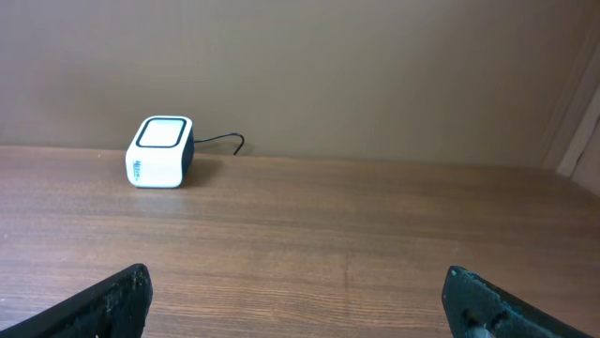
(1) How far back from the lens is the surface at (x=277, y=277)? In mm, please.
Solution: 338 mm.
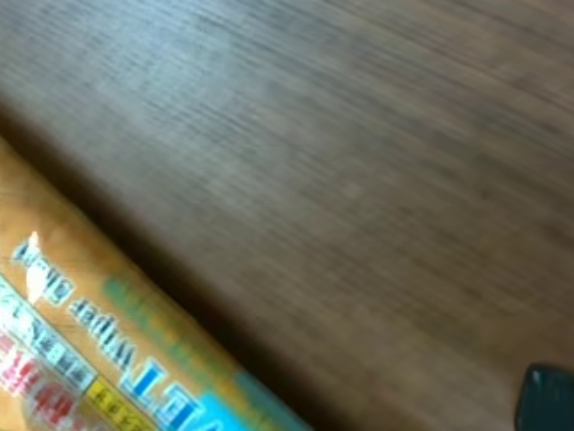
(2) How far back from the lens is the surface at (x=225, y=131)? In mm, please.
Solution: 116 mm.
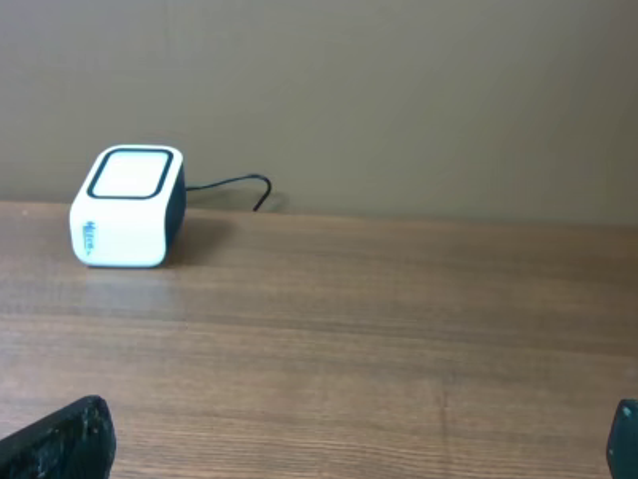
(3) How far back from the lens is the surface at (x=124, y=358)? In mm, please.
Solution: 395 mm.
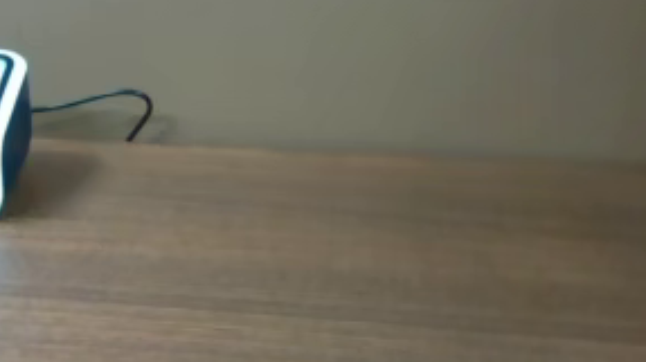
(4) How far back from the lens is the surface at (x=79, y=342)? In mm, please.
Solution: 385 mm.
